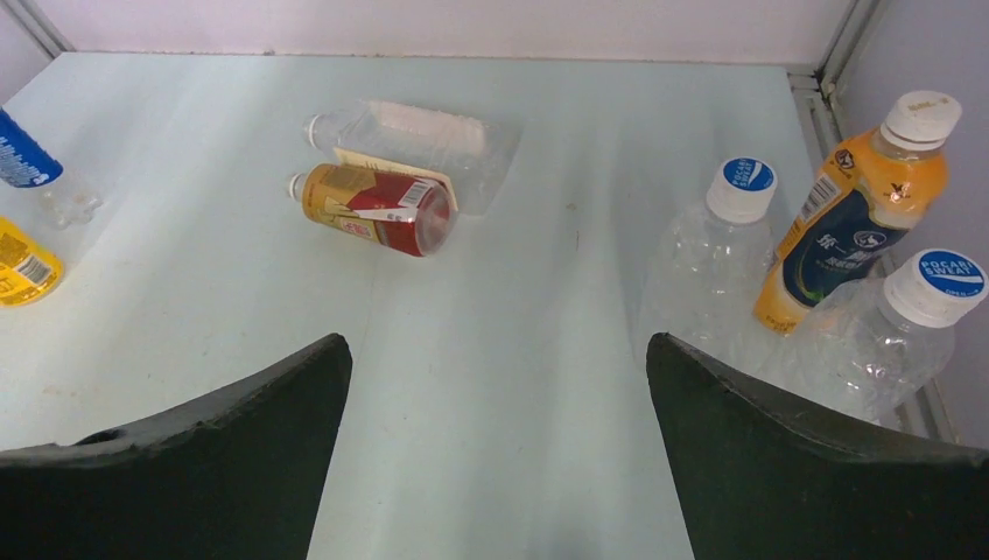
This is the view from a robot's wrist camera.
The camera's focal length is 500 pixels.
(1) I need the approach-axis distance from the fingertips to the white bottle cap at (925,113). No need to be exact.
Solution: around 16 cm
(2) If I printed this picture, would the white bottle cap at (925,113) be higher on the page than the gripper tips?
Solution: yes
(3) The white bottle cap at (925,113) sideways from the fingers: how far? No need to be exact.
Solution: 23 cm to the right
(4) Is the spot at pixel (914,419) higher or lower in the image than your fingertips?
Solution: lower
